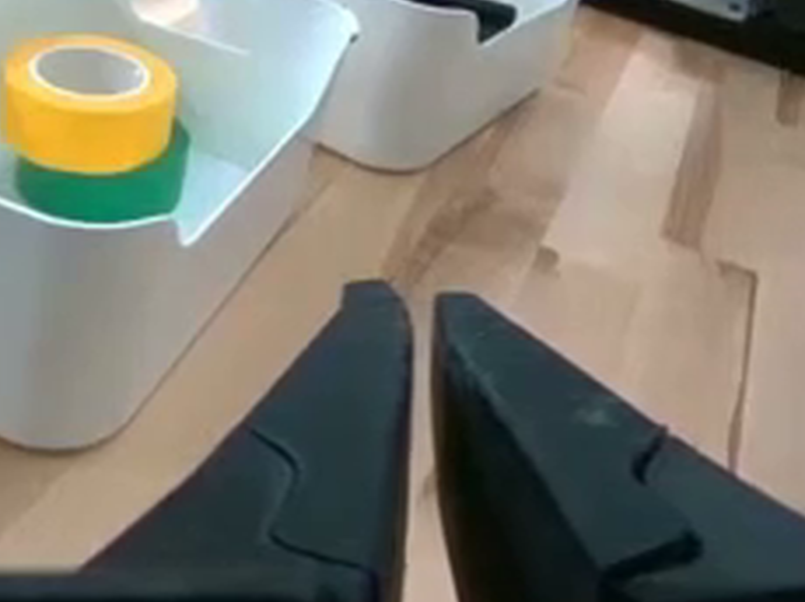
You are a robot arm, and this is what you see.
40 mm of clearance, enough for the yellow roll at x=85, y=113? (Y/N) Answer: N.
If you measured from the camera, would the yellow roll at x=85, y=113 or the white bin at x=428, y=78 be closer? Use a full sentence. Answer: Between the yellow roll at x=85, y=113 and the white bin at x=428, y=78, the lens is nearest to the yellow roll.
